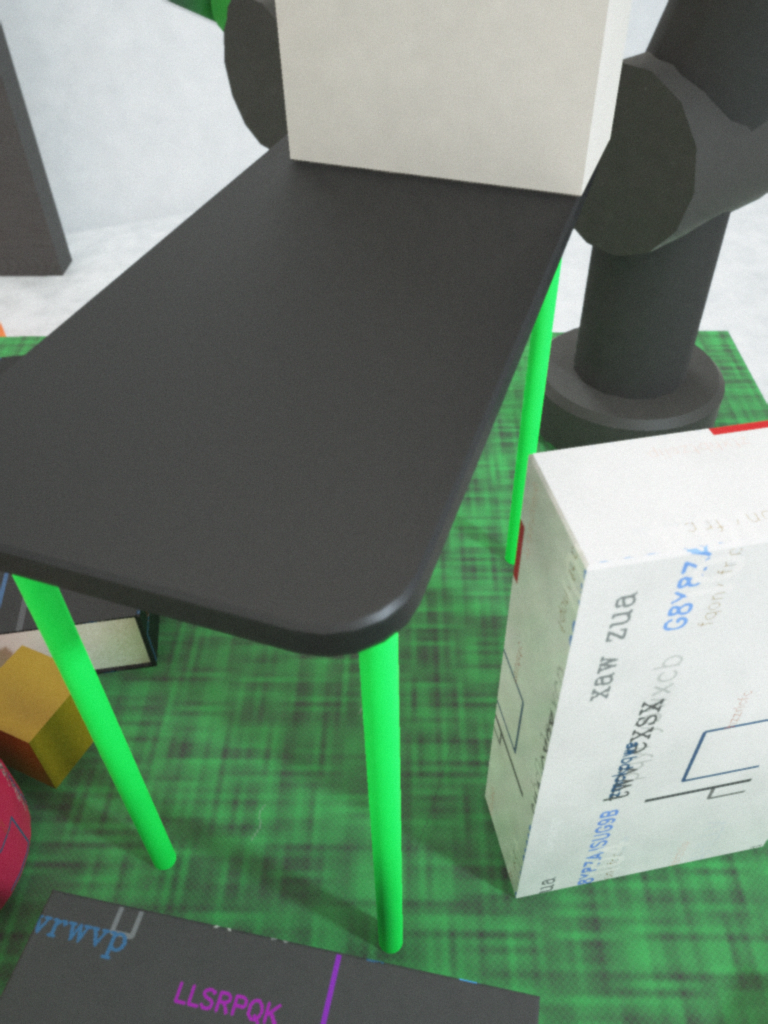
I'm trying to figure out how much farther back the point at column 750, row 747 is than the box at column 635, row 660. Any idea?
0.044 metres.
Camera-wise, the cube at column 39, row 719 or the point at column 605, row 313, which is closer?
The cube at column 39, row 719 is nearer the lens.
Which has the lower depth value, the point at column 751, row 238 or the point at column 639, row 22?
The point at column 751, row 238 is closer.
Using depth, how far is the box at column 635, row 660 from the cube at column 39, row 719?
Estimated: 0.220 metres.
Compute the depth of the point at column 474, row 879 in camera coordinates.
It's about 0.292 metres away.
Could you check if the point at column 491, row 458 is closer to the camera than 0.2 metres?
No.
Tell me the distance between the camera and the point at column 112, row 90.
2.336 metres or so.
how far is the point at column 751, row 238 from the point at column 639, row 22 in real life
Best guess: 0.963 metres.
